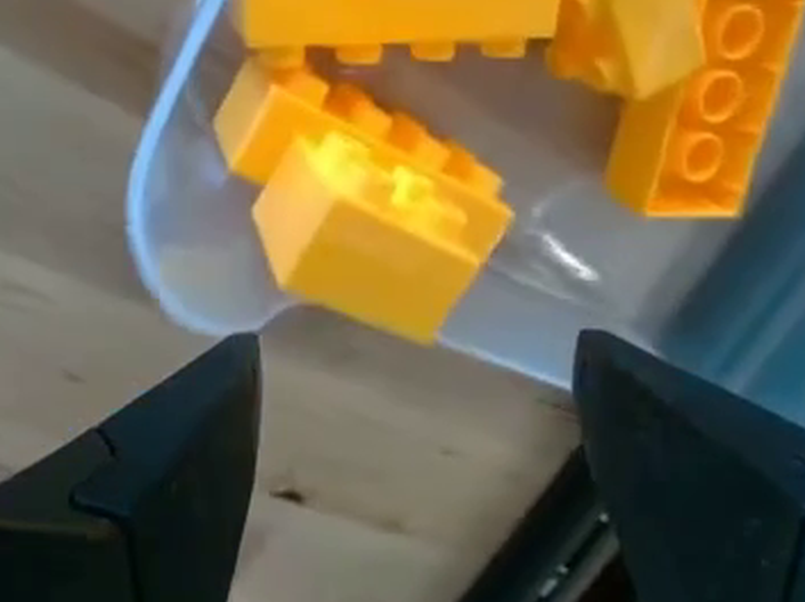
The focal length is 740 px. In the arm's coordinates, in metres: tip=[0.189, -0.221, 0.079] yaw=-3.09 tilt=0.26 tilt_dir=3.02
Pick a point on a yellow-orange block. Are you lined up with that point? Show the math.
Yellow-orange block: at (359, 226)
Where the gripper would land: (365, 267)
Offset right in the picture: about -0.002 m
Offset up in the picture: about 0.009 m
Picture right, in the arm's axes = (cos(yaw), sin(yaw)) = (cos(-3.09), sin(-3.09)) = (-0.999, -0.052)
Picture up, in the arm's axes = (-sin(yaw), cos(yaw)) = (0.052, -0.999)
Move = offset right * picture right + offset up * picture up = -0.002 * (-0.999, -0.052) + 0.009 * (0.052, -0.999) = (0.002, -0.009) m
New position = tip + move = (0.189, -0.221) + (0.002, -0.009) = (0.191, -0.230) m
Length of the move = sqrt(0.002^2 + (-0.009)^2) = 0.009 m
Lined up (within 0.02 m)? 0.009 < 0.02, so yes
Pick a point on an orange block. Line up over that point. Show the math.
Orange block: at (283, 108)
Where the gripper would land: (365, 267)
Offset right in the picture: about -0.011 m
Offset up in the picture: about 0.027 m
Picture right, in the arm's axes = (cos(yaw), sin(yaw)) = (cos(-3.09), sin(-3.09)) = (-0.999, -0.052)
Picture up, in the arm's axes = (-sin(yaw), cos(yaw)) = (0.052, -0.999)
Move = offset right * picture right + offset up * picture up = -0.011 * (-0.999, -0.052) + 0.027 * (0.052, -0.999) = (0.012, -0.026) m
New position = tip + move = (0.189, -0.221) + (0.012, -0.026) = (0.201, -0.247) m
Length of the move = sqrt(0.012^2 + (-0.026)^2) = 0.029 m
Lined up before the move (within 0.02 m)? 0.029 >= 0.02, so no
